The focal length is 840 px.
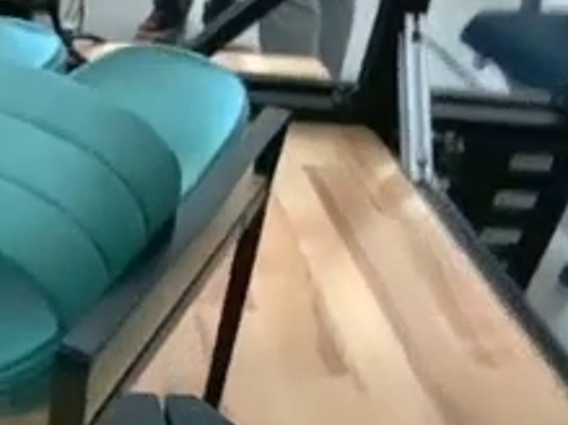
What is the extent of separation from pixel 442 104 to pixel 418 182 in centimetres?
14.8

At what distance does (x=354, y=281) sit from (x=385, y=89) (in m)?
0.293

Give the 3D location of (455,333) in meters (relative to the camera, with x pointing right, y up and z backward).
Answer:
(0.110, -0.082, -0.592)

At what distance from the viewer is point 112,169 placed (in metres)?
0.259

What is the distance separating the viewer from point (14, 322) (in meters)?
0.230

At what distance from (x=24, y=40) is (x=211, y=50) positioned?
1.246 feet

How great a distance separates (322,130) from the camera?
845mm

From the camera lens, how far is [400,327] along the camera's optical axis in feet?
1.915

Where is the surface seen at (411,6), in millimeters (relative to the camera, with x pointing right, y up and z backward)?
(108, 185, -824)

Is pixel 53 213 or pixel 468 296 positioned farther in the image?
pixel 468 296

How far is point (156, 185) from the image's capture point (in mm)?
271

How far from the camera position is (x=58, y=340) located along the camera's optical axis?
0.749 feet

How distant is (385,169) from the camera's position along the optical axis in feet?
2.605

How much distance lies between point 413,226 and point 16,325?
20.14 inches

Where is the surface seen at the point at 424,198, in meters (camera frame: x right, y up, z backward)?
(0.113, 0.010, -0.761)

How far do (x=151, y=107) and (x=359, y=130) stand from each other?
51.5 cm

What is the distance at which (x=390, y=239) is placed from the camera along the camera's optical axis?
2.246 ft

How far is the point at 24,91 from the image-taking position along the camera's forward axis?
0.267m

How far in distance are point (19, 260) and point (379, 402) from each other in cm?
33.0
